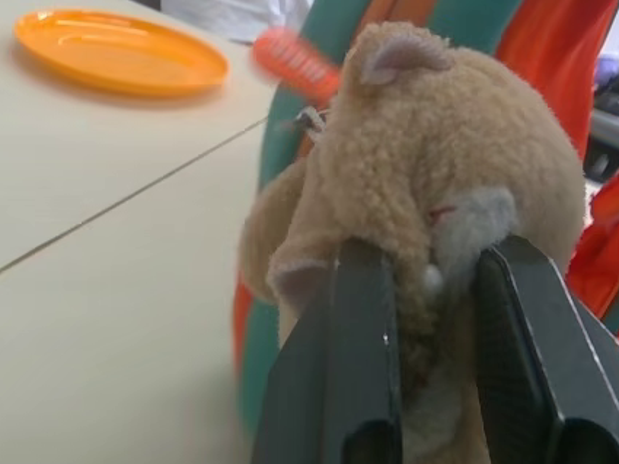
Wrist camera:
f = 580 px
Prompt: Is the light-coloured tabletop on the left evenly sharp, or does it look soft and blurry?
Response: It looks soft and blurry.

Prompt: From where the camera is, is the tan teddy bear at [434, 173] the more distant one compared to the orange plate at [121, 50]? (yes/no)
Response: No.

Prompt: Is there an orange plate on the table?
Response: Yes, an orange plate is lying on the table.

Prompt: Looking at this photo, what's the depth of point [257, 234]? (in centimetres) A rough figure will do. Spell it out.
Response: Twelve centimetres.

Prompt: In this image, is point [402, 362] over 10 centimetres away from the camera? (yes/no)
Response: No.

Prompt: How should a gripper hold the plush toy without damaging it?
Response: It should squeeze gently but firmly enough to keep hold, since the toy is soft and its fabric could be pulled or torn.

